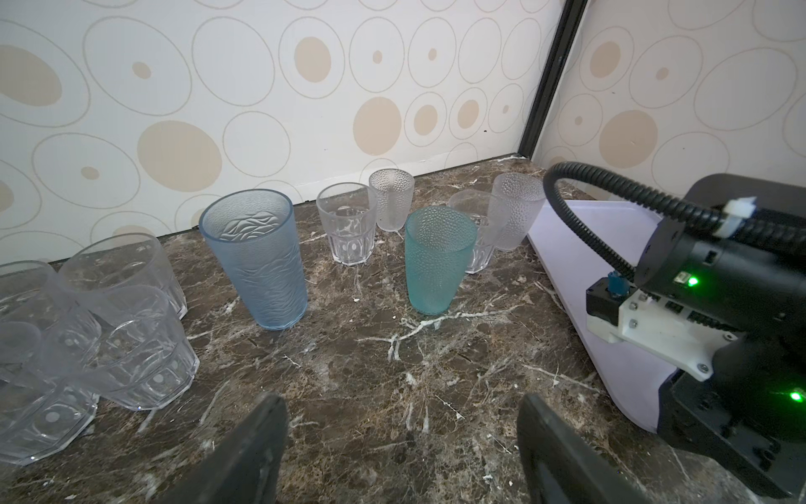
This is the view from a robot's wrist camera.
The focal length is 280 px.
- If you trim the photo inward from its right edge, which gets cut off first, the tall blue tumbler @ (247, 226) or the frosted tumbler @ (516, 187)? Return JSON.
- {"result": "the frosted tumbler"}
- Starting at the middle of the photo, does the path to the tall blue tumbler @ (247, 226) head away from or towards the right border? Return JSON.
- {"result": "away from"}
